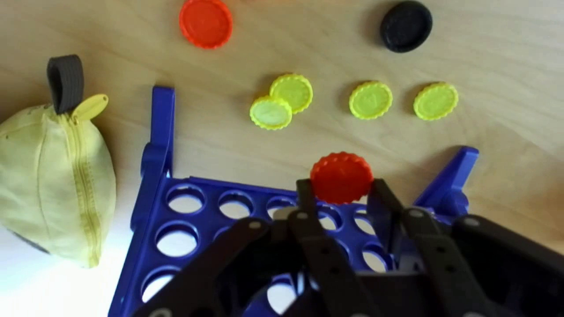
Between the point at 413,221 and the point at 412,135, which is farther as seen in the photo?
the point at 412,135

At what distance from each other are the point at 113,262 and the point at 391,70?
15.76 inches

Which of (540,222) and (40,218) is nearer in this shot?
(40,218)

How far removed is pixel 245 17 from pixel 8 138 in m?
0.18

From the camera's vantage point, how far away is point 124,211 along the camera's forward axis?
0.34m

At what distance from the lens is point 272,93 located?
23.9 cm

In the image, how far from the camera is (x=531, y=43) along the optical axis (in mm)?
225

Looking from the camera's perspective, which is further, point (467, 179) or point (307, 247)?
point (467, 179)

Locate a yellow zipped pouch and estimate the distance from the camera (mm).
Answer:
(57, 185), 248 mm

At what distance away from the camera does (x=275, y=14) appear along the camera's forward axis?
0.669 ft

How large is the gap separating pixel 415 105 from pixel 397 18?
0.246 feet

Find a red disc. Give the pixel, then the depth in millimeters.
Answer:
[342, 178], 166 millimeters

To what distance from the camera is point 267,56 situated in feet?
0.73

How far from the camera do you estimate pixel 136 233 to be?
0.20m

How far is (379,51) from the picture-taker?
22.4cm

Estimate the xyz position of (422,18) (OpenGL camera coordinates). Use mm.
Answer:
(87, 90, -203)

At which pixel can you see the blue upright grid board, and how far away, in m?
[152,189], 0.227 m

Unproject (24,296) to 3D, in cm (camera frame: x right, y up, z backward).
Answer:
(-38.3, -20.0, -47.8)

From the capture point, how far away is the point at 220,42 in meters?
0.21

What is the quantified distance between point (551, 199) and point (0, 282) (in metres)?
0.70
